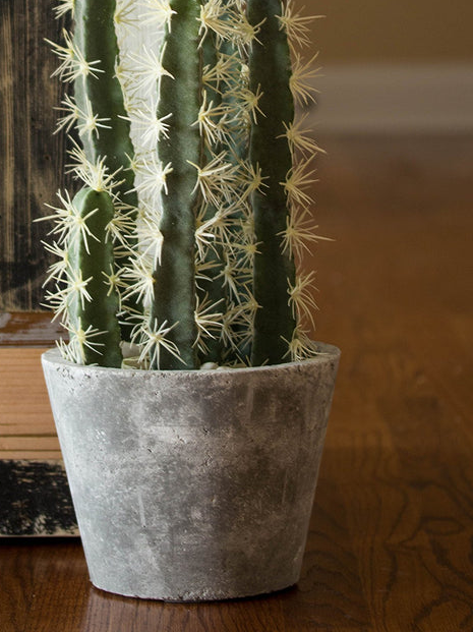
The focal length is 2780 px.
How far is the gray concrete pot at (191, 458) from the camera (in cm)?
182.2
